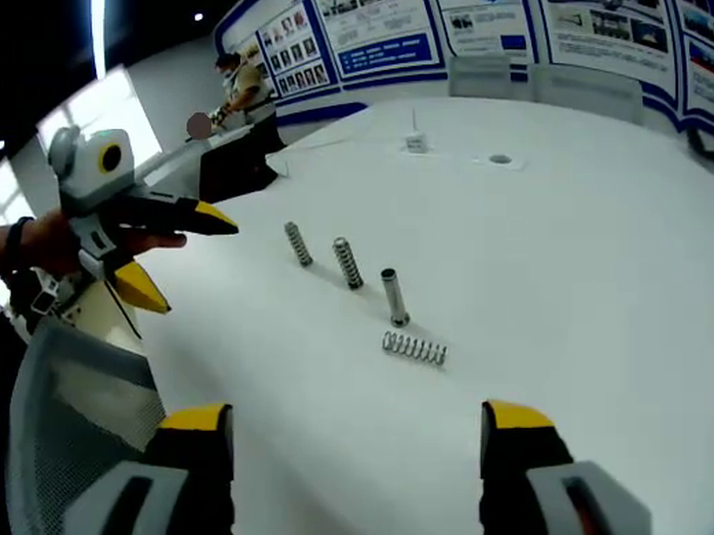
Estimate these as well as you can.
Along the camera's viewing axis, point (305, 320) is 27.9 cm out.
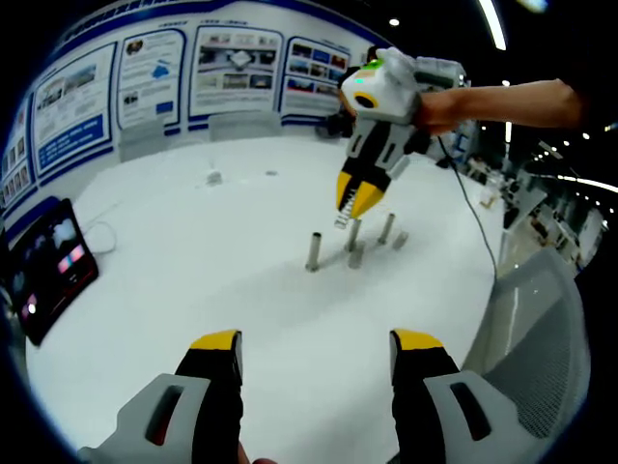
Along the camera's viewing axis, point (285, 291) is 24.3 cm out.
